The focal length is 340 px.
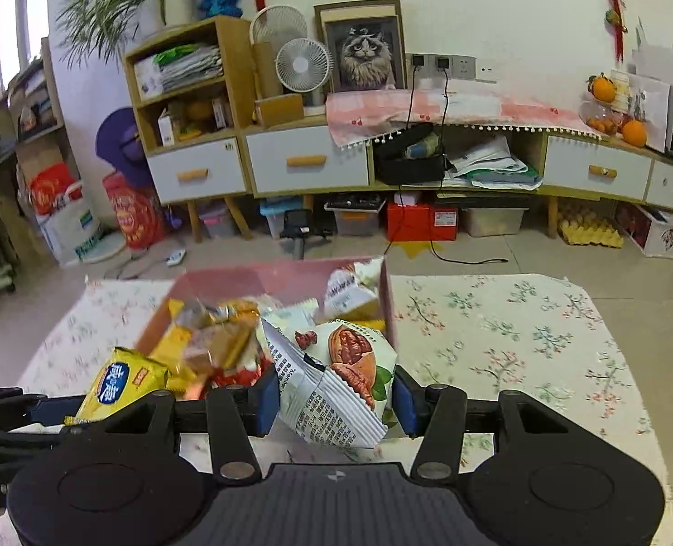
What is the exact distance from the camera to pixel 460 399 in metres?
0.084

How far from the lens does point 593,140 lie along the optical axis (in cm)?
75.1

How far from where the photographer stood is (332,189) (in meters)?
1.010

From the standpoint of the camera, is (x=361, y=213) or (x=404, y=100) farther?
(x=361, y=213)

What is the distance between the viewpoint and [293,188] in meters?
1.025

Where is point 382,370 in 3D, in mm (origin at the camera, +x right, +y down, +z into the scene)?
(17, 36, 120)

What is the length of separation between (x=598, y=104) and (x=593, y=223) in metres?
0.464

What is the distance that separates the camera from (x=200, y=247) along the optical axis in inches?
47.14

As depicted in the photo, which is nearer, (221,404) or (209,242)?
(221,404)

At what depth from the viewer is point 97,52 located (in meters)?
0.946

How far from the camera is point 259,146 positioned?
952 millimetres

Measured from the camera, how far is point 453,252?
99.5 centimetres

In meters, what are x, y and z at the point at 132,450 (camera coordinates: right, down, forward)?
(-0.042, 0.036, 0.052)

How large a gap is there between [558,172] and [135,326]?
1.120 metres

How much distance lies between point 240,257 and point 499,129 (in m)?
0.951

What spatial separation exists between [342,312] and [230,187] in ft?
2.860

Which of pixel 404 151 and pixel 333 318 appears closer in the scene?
pixel 333 318
